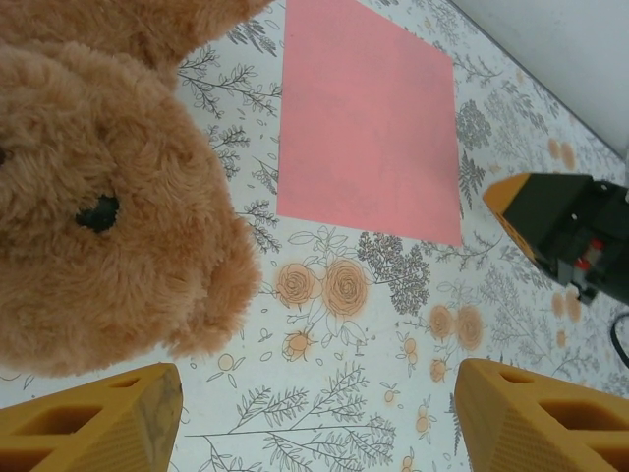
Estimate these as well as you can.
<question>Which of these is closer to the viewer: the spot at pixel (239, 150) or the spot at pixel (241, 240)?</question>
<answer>The spot at pixel (241, 240).</answer>
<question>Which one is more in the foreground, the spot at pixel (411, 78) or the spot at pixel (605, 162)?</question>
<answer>The spot at pixel (411, 78).</answer>
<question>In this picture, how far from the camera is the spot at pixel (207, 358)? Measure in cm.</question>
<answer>About 21.5 centimeters.</answer>
